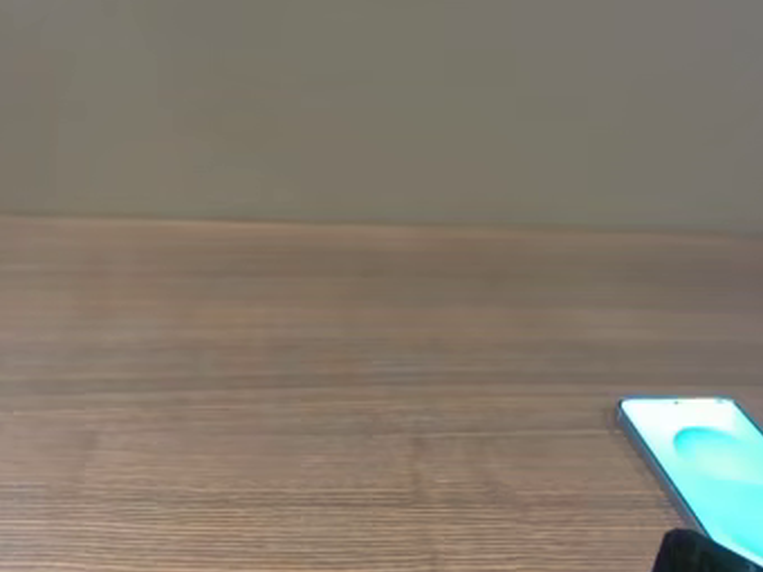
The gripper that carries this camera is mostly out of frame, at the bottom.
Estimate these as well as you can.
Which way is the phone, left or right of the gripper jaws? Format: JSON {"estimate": "right"}
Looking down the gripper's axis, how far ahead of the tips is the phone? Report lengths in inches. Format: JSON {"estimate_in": 8.3}
